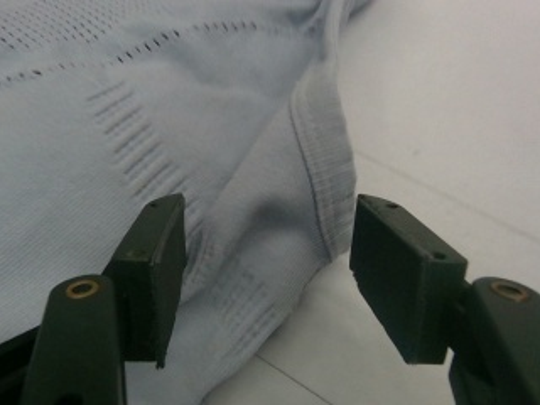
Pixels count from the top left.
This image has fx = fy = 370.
Query: Can you tell me which is farther away, the spot at (311,235) or the spot at (446,313)? Answer in JSON.
Result: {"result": "spot at (311,235)"}
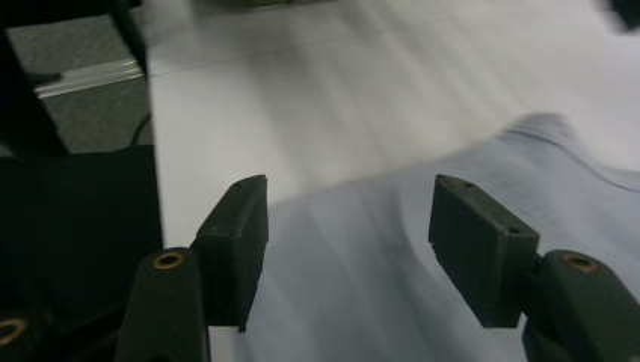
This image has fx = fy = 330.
Query: Can you tell me which is farther away, the spot at (551,42) or the spot at (230,267)? Answer in JSON.
Result: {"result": "spot at (551,42)"}
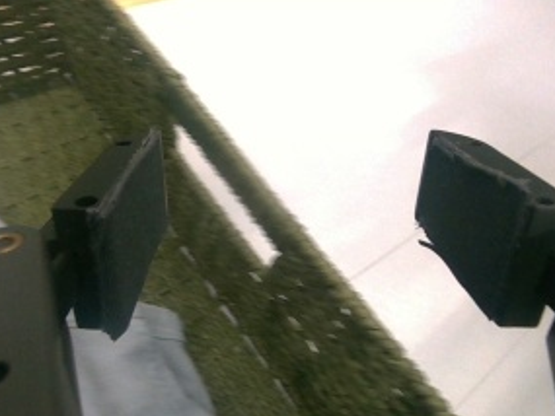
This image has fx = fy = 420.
Query: Can you tell me which is farther away, the spot at (518,72) or the spot at (452,376)? Answer in JSON.
Result: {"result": "spot at (518,72)"}
